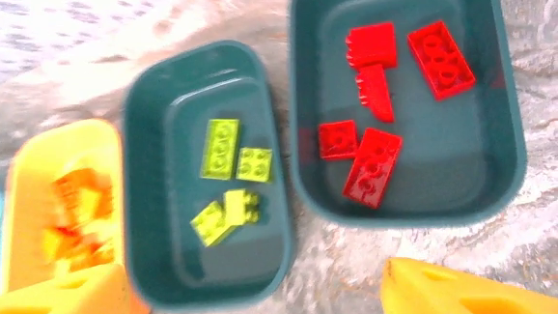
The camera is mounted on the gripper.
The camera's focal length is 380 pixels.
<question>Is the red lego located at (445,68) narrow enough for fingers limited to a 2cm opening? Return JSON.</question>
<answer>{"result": false}</answer>
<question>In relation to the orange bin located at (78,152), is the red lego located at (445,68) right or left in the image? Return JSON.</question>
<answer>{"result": "right"}</answer>
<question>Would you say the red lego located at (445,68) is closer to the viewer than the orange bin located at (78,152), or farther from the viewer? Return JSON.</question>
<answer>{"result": "closer"}</answer>
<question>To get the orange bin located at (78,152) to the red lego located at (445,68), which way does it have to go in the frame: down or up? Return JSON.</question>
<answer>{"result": "up"}</answer>
